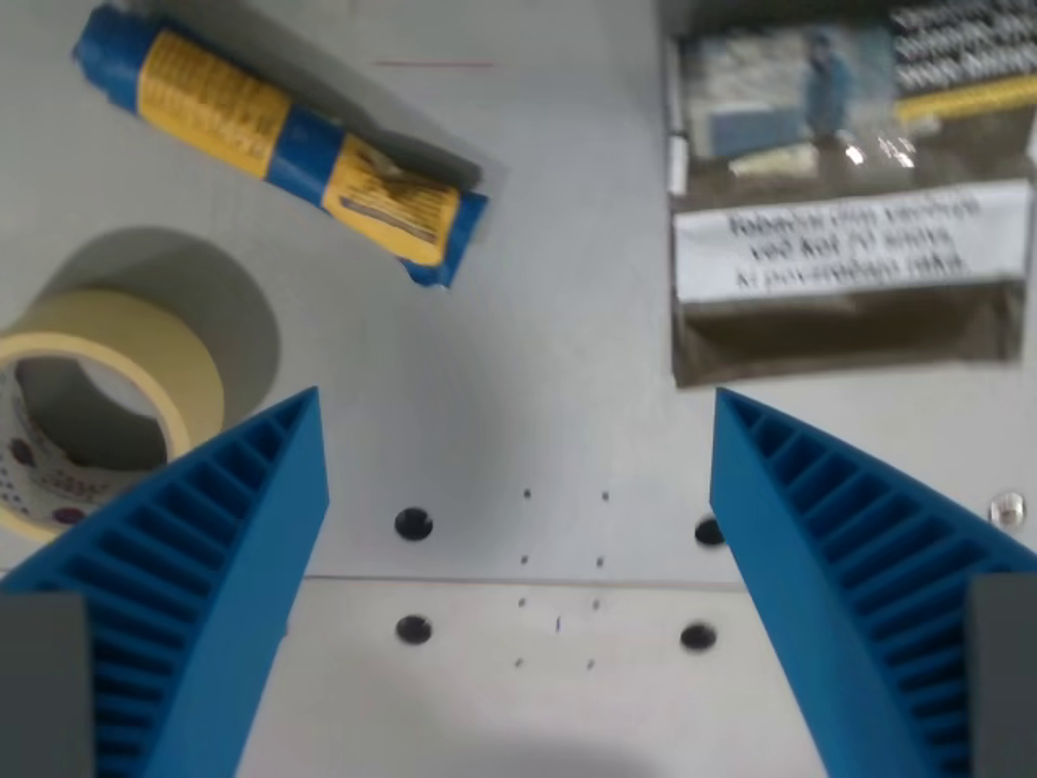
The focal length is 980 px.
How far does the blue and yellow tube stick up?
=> 3 centimetres.
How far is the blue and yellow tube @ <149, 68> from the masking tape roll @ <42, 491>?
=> 18 centimetres.
